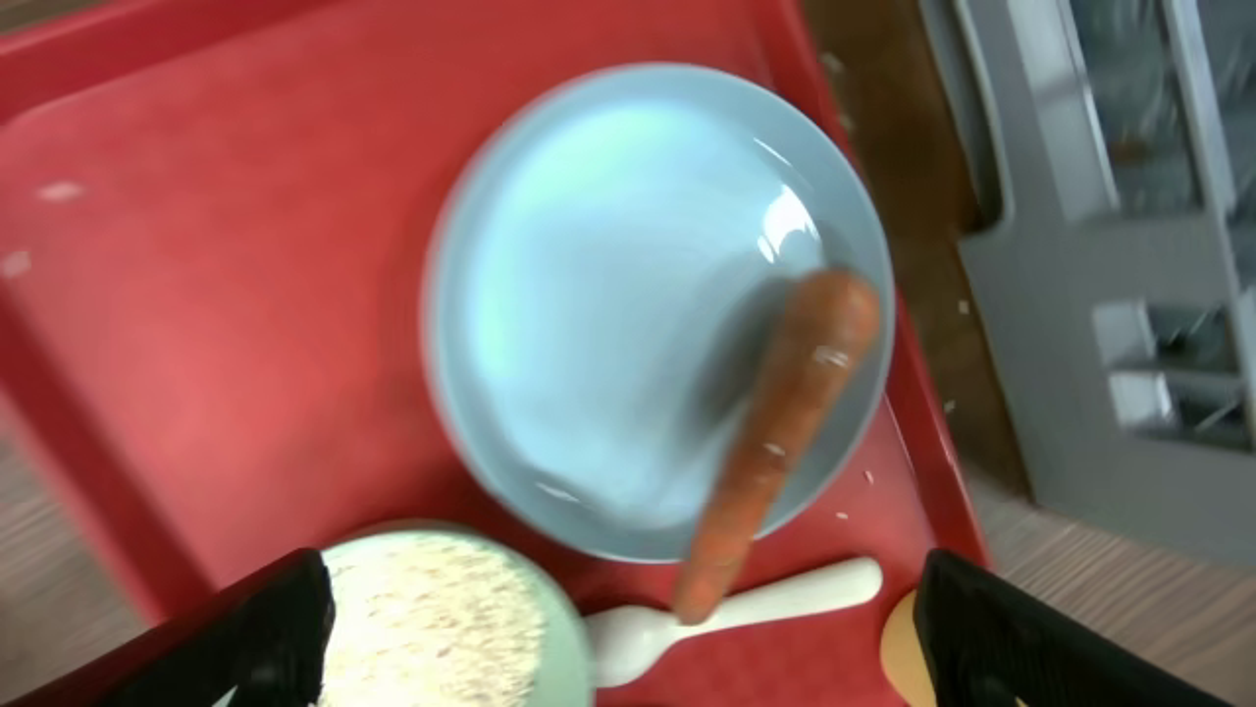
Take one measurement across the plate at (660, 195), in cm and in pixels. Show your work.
True span ≈ 18.4 cm
Edges: (658, 65), (658, 560)
Apparent span = 560 - 65 = 495 px
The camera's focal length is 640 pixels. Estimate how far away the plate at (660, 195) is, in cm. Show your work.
Depth = focal length * true span / apparent span = 640 * 18.4 / 495 = 23.8 cm
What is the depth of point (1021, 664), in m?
0.07
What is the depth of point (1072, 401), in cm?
28.3
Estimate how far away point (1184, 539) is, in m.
0.27
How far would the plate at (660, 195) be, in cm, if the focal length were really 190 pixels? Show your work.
Depth = focal length * true span / apparent span = 190 * 18.4 / 495 = 7.1 cm
